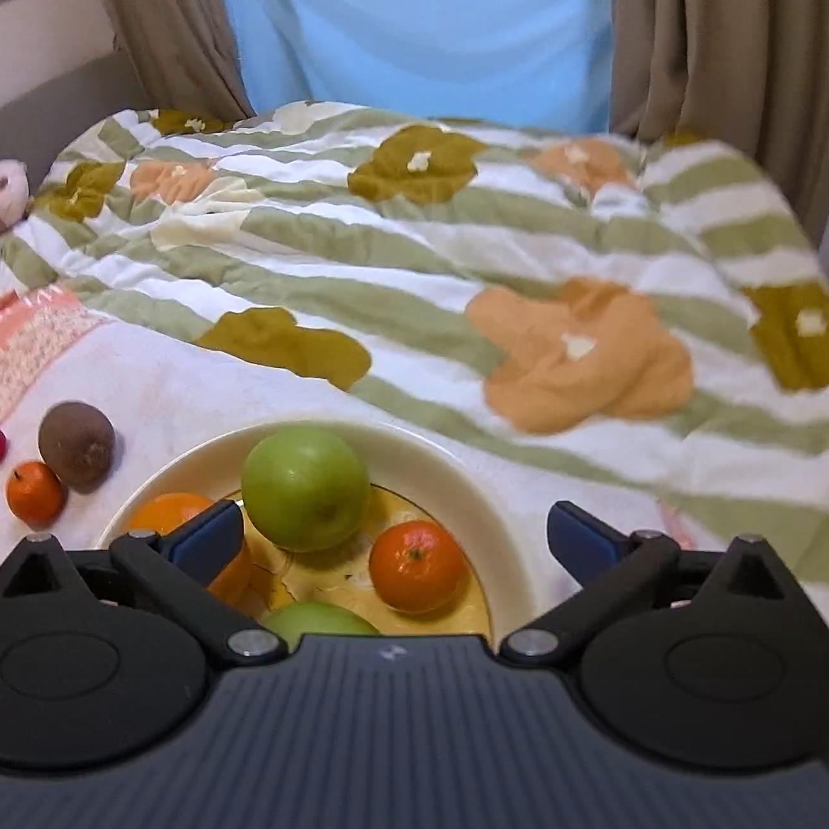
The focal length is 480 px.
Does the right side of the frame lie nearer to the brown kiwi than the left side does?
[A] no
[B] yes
[A] no
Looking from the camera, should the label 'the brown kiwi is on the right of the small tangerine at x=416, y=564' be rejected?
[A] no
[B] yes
[B] yes
